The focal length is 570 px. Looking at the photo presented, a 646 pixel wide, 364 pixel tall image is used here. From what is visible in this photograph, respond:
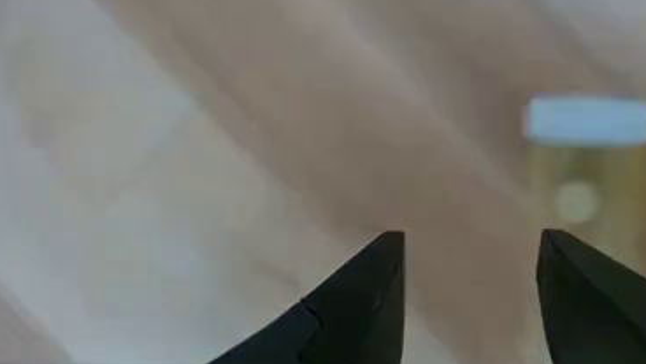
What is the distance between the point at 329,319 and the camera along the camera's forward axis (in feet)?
0.234

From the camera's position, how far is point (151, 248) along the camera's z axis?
0.545ft

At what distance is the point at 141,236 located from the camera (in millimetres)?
166

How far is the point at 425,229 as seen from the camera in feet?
0.456

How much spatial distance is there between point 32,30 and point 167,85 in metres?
0.041

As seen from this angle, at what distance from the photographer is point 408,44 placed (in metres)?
0.131

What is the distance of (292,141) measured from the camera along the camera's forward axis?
0.146m

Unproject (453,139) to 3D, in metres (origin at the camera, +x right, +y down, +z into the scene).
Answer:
(0.031, -0.010, 0.132)

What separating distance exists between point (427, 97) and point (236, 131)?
0.165 ft

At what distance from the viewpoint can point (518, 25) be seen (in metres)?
0.122

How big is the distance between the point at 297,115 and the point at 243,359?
0.290 feet

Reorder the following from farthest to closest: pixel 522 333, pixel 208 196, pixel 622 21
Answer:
pixel 208 196, pixel 522 333, pixel 622 21

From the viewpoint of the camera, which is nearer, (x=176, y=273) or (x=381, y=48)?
(x=381, y=48)

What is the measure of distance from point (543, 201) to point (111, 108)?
0.375ft

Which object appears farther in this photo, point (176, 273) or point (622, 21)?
point (176, 273)

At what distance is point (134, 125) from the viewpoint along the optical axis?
16.0cm

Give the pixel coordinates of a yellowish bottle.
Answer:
(590,164)

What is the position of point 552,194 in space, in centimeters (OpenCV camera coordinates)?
(5.4, 0.3, 12.7)
